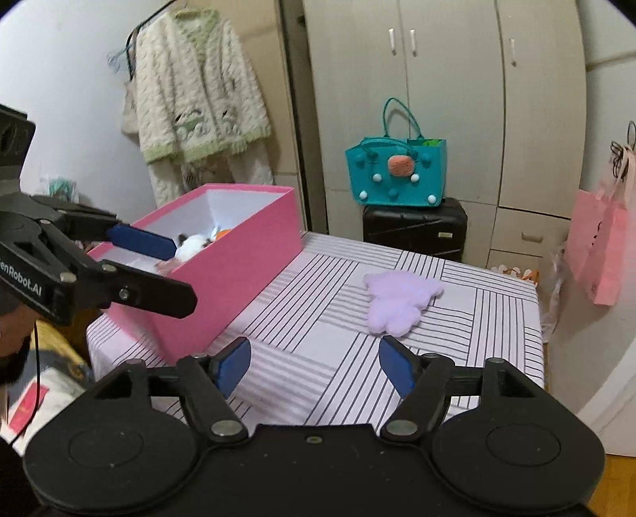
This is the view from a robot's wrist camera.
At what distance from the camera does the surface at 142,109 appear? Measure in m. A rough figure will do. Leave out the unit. 0.77
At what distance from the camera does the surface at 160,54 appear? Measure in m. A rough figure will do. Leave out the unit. 0.70
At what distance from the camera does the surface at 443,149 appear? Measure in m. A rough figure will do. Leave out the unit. 0.83
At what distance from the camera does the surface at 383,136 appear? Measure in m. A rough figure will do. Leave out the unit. 0.93
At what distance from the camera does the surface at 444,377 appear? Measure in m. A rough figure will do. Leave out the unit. 0.08
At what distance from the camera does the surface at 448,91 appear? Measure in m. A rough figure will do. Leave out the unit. 0.78
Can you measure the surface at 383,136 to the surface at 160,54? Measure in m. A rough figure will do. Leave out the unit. 0.85
